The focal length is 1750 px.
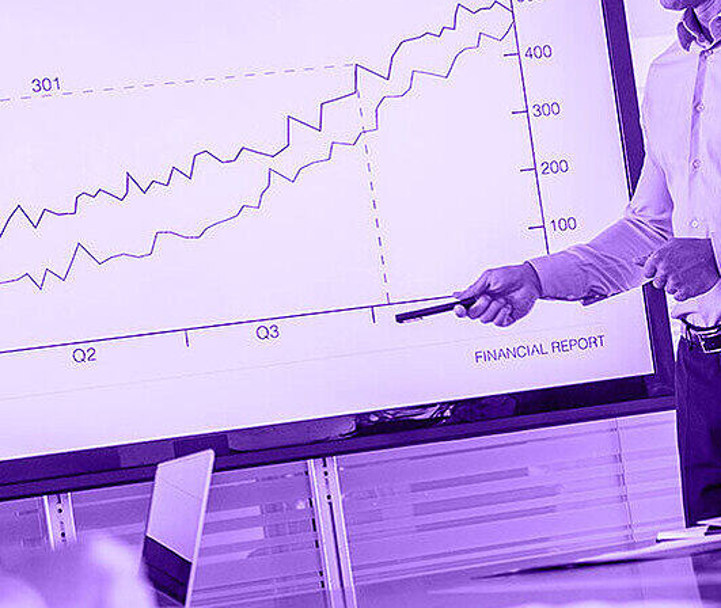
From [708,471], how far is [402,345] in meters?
0.64

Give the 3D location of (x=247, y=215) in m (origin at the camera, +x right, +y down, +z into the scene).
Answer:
(-0.22, -0.17, 3.41)

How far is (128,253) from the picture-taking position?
3.36m

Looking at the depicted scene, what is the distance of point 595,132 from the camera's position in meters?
3.57

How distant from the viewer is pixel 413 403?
11.2ft

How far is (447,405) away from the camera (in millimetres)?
3413

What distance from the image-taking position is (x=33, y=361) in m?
3.30

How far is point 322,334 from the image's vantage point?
342 centimetres

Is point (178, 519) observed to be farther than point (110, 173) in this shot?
No

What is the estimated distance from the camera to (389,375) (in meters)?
3.43

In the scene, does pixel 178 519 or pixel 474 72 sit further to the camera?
pixel 474 72

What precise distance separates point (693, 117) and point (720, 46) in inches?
5.4

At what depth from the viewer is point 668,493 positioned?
3.79 meters

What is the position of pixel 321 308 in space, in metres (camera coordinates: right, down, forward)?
(-0.08, 0.01, 3.42)

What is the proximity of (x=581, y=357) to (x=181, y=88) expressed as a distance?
0.95m

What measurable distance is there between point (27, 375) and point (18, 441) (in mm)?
126

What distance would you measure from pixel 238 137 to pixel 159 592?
1.15 metres

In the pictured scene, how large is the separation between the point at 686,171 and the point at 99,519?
132cm

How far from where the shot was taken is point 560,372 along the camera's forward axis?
3495 millimetres

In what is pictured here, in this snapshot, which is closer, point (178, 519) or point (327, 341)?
point (178, 519)

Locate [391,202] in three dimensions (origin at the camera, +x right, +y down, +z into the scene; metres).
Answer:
(0.06, -0.20, 3.46)
